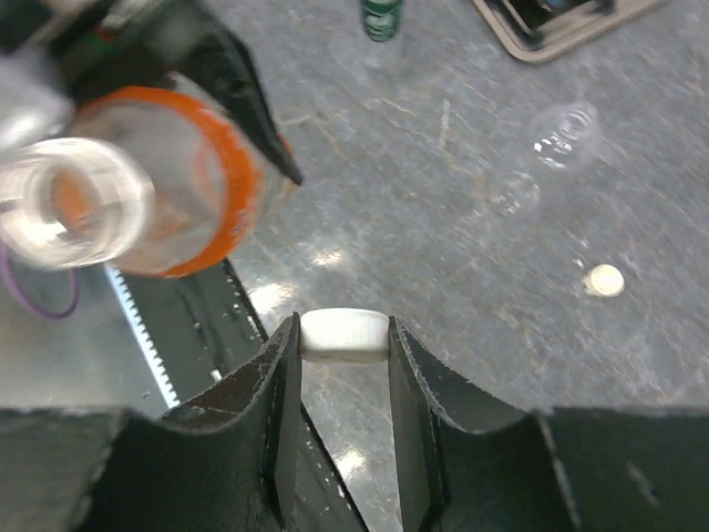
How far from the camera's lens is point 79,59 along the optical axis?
14.2 cm

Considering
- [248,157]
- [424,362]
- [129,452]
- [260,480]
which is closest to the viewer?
[129,452]

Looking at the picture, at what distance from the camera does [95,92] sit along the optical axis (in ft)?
0.49

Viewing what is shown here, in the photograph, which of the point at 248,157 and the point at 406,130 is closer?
the point at 248,157

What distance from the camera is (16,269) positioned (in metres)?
0.53

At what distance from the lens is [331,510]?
452 mm

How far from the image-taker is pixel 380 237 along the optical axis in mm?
511

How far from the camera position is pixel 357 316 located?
13.5cm

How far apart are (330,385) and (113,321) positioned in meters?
0.27

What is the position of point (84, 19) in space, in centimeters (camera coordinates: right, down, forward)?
(-8.6, -7.9, 13.7)

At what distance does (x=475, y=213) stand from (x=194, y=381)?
1.237 ft

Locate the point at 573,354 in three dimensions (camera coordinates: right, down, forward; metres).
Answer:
(0.242, 0.096, 0.472)

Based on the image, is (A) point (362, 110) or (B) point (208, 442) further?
(A) point (362, 110)

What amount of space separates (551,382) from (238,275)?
37.1cm

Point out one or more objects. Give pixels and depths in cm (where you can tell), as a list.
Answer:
- orange bottle (145,183): 10.8 cm
- tabletop (443,222): 51.1 cm
- white cap (345,336): 13.3 cm
- small clear bottle (559,133)

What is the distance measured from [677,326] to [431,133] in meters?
0.35

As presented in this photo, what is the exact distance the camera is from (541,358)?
1.552 feet

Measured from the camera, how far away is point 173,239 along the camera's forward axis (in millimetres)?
133
